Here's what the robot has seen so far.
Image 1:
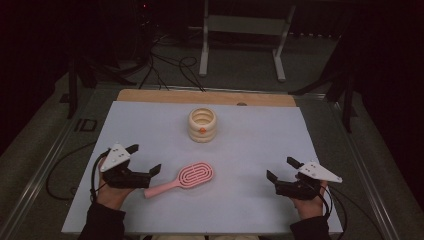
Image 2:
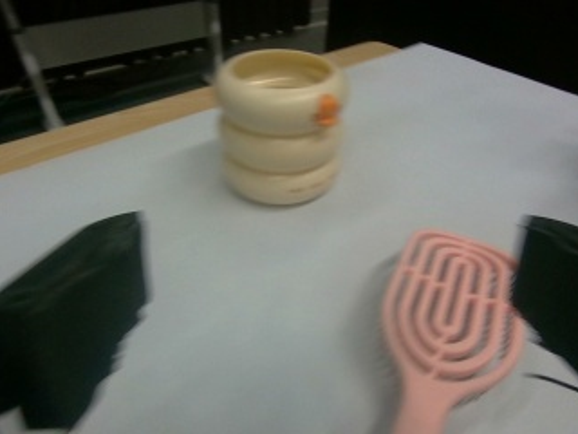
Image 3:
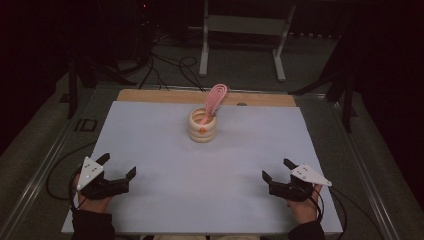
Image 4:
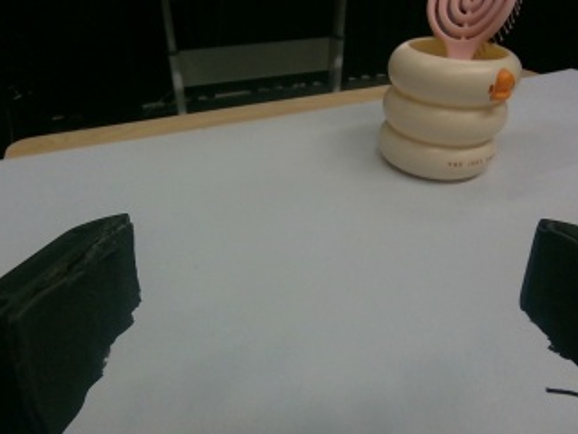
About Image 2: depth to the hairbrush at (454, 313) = 21 centimetres
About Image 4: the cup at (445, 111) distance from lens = 30 centimetres
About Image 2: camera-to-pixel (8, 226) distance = 30 centimetres
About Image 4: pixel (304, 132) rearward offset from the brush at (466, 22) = 10 centimetres
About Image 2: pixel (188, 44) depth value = 183 centimetres
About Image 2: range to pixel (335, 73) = 29 centimetres
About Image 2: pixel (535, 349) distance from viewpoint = 23 centimetres
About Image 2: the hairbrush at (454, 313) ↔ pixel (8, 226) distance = 32 centimetres
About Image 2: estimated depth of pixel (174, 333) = 24 centimetres
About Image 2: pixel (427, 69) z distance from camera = 56 centimetres
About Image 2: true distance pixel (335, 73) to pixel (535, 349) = 23 centimetres
